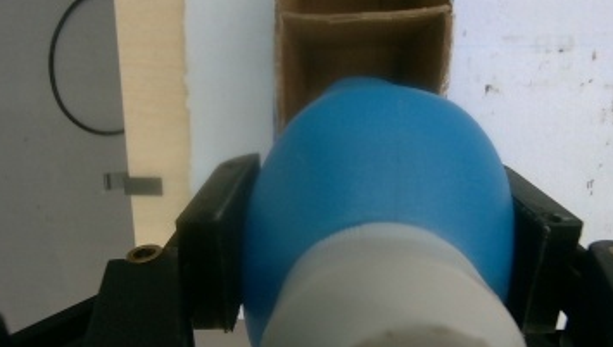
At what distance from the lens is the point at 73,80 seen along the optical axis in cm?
108.8

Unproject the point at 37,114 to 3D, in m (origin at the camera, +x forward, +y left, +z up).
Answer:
(1.119, 0.783, 0.172)

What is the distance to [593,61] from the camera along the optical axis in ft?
1.133

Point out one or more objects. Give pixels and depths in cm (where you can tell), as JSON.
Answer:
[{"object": "blue bottle", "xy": [380, 176], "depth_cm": 7.1}, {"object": "box", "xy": [363, 40]}]

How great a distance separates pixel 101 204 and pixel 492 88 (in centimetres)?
114.0

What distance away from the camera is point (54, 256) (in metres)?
1.202

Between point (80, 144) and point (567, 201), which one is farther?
point (80, 144)

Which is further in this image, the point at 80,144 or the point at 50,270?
the point at 50,270

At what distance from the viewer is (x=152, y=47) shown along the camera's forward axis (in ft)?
1.332

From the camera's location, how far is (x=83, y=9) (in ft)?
3.425

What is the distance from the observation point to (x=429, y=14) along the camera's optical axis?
0.207 metres

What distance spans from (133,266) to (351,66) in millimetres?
333

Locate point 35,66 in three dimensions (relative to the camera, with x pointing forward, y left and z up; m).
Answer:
(1.091, 0.770, 0.305)

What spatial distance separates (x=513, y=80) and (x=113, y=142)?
42.23 inches

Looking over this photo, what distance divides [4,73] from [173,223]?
3.383 feet

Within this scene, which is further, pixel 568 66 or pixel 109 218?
pixel 109 218

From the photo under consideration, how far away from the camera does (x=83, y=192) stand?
3.775 feet

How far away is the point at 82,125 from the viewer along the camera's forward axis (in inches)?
43.71
